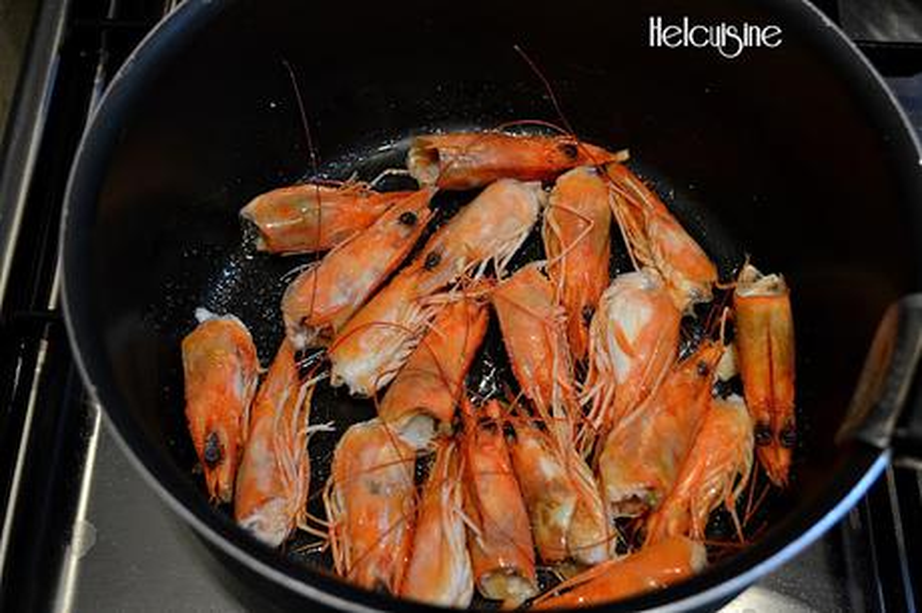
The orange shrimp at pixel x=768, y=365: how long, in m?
0.064
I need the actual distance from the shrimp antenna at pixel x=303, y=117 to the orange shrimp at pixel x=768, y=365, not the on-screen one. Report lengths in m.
0.161
